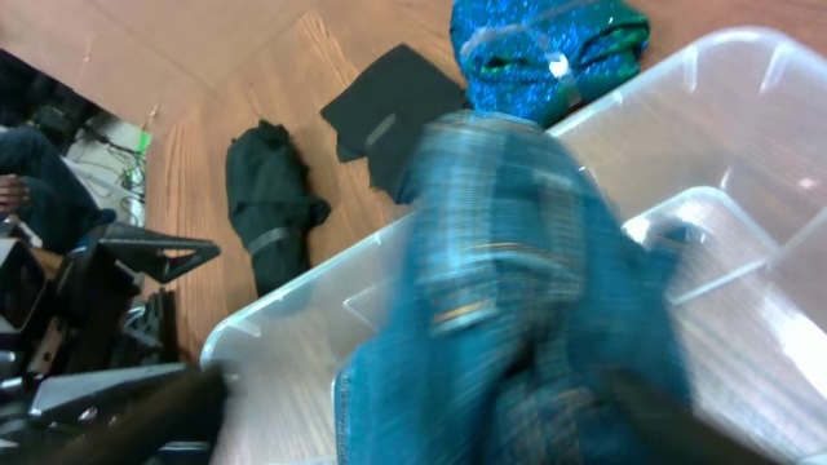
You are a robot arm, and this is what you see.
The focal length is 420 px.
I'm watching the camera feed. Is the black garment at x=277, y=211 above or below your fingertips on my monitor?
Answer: above
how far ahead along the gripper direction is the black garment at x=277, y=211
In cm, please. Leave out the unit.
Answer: 36.3
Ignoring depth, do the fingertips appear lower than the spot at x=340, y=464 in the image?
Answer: no
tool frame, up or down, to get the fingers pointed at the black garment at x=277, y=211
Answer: down
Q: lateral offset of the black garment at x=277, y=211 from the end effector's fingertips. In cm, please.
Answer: left by 15.1
